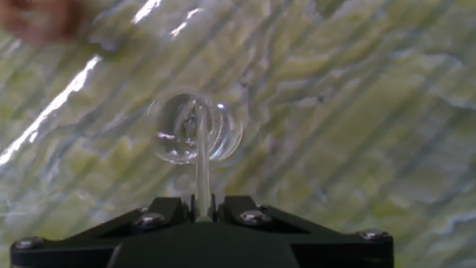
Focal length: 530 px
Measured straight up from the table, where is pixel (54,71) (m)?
0.000 meters.
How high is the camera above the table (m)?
0.536 meters.
